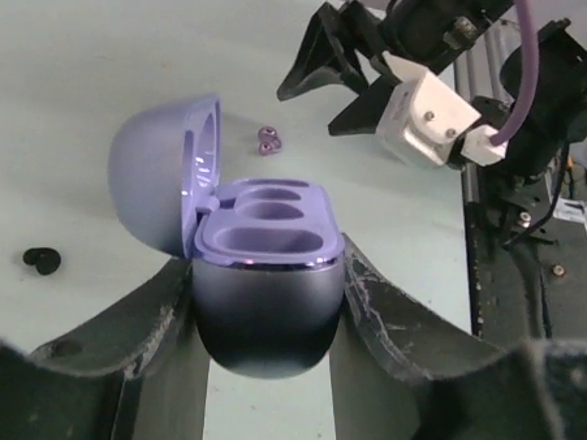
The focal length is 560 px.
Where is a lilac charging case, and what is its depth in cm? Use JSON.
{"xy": [254, 232], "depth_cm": 10.1}
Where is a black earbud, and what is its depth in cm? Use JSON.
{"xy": [43, 258], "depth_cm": 41.8}
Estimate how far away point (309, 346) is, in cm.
9.7
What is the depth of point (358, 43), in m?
0.399
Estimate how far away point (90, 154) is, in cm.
50.1
